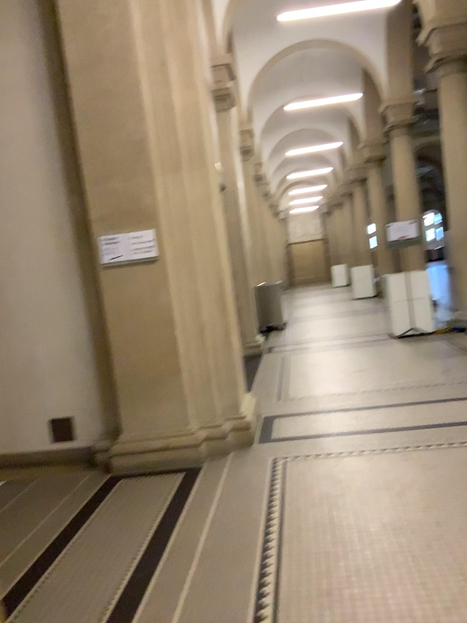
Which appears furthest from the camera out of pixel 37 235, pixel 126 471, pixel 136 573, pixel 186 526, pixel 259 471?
pixel 37 235

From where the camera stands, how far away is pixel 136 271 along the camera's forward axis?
166 inches

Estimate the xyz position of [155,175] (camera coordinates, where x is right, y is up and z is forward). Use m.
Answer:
(-0.59, 1.03, 4.23)

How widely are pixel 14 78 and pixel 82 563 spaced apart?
3.66 metres

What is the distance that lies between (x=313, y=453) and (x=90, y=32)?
3515 millimetres

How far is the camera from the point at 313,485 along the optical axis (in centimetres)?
356

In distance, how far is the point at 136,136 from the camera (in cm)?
418

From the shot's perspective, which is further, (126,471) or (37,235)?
(37,235)

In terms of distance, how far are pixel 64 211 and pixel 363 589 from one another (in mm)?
3525

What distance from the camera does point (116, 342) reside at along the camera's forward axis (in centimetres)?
430

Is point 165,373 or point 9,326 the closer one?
point 165,373

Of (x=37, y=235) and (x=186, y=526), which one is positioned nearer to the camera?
(x=186, y=526)

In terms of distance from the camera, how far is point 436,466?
3.60m

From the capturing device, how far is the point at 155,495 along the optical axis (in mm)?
3732

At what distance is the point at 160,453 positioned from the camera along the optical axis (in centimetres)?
427

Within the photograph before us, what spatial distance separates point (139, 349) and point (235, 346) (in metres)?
0.93

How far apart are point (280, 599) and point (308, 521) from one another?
28.1 inches

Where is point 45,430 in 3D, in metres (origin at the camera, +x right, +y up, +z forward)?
(-1.59, -1.01, 4.72)

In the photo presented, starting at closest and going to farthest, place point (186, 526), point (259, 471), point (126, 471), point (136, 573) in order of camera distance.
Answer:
point (136, 573) < point (186, 526) < point (259, 471) < point (126, 471)

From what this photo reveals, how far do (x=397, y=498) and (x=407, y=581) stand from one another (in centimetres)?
86

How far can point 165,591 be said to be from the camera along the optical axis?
8.38 ft

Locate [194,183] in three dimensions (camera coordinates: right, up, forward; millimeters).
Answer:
(-315, 1029, 4468)

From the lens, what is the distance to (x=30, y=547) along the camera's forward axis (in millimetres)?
3130
